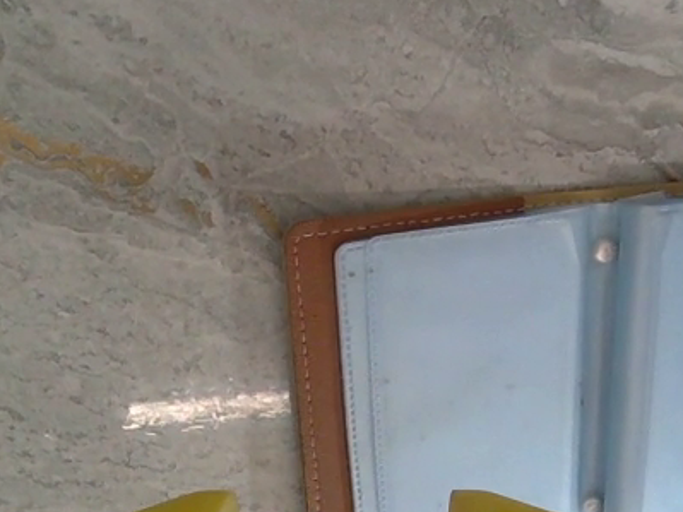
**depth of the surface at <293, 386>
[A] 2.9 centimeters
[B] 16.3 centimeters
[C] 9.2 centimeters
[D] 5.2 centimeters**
[B] 16.3 centimeters

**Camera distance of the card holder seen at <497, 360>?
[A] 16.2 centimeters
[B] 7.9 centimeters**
[A] 16.2 centimeters

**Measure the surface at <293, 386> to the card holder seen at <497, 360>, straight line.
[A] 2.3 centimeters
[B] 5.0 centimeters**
[B] 5.0 centimeters

